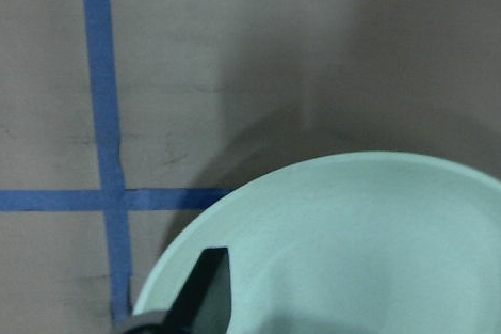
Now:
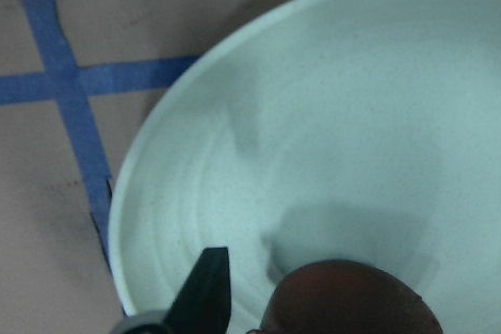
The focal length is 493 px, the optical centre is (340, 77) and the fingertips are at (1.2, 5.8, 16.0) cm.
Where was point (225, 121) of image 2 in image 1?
[228, 240]
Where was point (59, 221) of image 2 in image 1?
[83, 307]
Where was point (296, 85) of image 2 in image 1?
[284, 217]
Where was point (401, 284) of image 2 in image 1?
out of view
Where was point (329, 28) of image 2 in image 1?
[312, 180]
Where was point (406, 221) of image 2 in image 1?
[359, 332]
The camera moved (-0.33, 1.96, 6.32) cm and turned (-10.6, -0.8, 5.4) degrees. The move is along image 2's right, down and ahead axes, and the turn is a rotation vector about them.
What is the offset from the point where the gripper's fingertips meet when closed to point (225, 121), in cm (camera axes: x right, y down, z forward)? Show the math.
Same point in image 1: (228, 240)
Lens distortion: small
Without the rotation = (228, 240) rotated by (10.6, 0.8, -5.4) degrees = (251, 152)
Shift in y = 152 − 121 = 31 px
Pixels from centre = 152 − 77 = 75 px
Depth = (focal length × move down − pixels from centre × move ahead) ÷ shift = (493 × 1.96 − 75 × 6.32) ÷ 31 = (966.28 − 474) ÷ 31 = 492.28 ÷ 31 = 15.9 cm
Right of the camera = (x − centre x) × depth ÷ focal length = (225 − 340) × 15.9 ÷ 493 = -3.7 cm
Down from the camera = (y − centre y) × depth ÷ focal length = (121 − 77) × 15.9 ÷ 493 = 1.4 cm
From the fingertips = (right, down, depth) − fingertips = (-3.7, 1.4, 15.9) − (1.2, 5.8, 16.0) = (-4.9, -4.4, -0.1) cm
Would closing now pinch that exact spot? no
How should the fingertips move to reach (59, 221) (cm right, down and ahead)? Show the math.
Same point in image 1: (83, 307)
Lens distortion: small
Without the rotation = (83, 307) rotated by (10.6, 0.8, -5.4) degrees = (126, 223)
Shift in x = 126 − 59 = 67 px
Pixels from centre = 126 − 340 = -214 px
Depth = (focal length × move right − pixels from centre × move ahead) ÷ shift = (493 × (-0.33) − (-214) × 6.32) ÷ 67 = (-162.69 − (-1352.48)) ÷ 67 = 1189.79 ÷ 67 = 17.8 cm
Right of the camera = (x − centre x) × depth ÷ focal length = (59 − 340) × 17.8 ÷ 493 = -10.1 cm
Down from the camera = (y − centre y) × depth ÷ focal length = (221 − 77) × 17.8 ÷ 493 = 5.2 cm
From the fingertips = (right, down, depth) − fingertips = (-10.1, 5.2, 17.8) − (1.2, 5.8, 16.0) = (-11.3, -0.6, 1.8) cm
Would closing now pinch that exact spot? no
